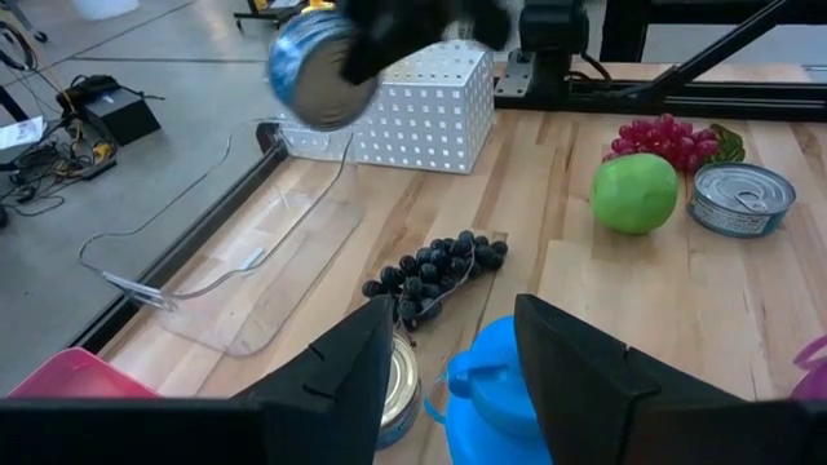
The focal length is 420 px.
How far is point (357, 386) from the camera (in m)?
0.07
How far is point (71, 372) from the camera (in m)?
0.34
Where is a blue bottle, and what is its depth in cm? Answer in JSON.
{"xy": [489, 419], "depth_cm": 17.7}
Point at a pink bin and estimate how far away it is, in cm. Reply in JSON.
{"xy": [75, 375], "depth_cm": 34.5}
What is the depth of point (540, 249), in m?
0.44
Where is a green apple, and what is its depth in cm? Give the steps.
Location: (636, 180)
Edges: (634, 155), (634, 233)
Size in the image = 233 − 155 = 78 px
Real size ≈ 7.6 cm
Depth = focal length × real size ÷ size in the image = 420 × 7.6 ÷ 78 = 40.9 cm
